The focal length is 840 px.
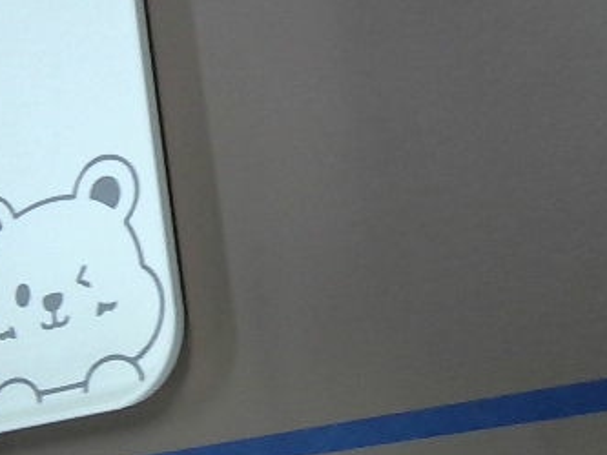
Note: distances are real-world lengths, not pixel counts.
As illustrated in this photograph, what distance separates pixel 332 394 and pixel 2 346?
0.166 meters

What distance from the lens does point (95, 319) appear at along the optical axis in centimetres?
35.9

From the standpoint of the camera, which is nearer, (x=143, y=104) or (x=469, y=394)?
(x=469, y=394)

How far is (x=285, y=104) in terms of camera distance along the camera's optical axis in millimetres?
336

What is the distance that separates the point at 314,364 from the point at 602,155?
0.124 meters

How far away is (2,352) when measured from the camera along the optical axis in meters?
0.379

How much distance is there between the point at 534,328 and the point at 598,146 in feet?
0.207

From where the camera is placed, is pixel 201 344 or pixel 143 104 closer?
pixel 201 344

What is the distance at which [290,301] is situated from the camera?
12.59 inches

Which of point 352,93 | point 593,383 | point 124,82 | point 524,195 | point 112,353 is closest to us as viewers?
point 593,383

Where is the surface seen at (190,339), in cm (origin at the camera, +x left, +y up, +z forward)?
(4.6, -4.5, 33.7)

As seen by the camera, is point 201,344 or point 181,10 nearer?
point 201,344

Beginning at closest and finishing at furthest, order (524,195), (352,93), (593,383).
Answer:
(593,383) → (524,195) → (352,93)

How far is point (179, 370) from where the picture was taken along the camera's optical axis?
0.337m

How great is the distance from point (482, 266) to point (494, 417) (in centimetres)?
5.1

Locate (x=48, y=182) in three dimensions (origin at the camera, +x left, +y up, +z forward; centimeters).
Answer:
(11.6, 2.0, 38.5)

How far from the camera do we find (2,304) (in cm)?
38.5

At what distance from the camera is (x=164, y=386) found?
339 mm

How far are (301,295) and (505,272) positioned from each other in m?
0.077

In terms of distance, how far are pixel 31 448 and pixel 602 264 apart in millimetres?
250

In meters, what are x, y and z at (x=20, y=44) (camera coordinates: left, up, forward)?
(0.135, 0.087, 0.408)

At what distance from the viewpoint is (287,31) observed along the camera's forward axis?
0.342 m

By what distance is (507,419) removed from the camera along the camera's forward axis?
275mm
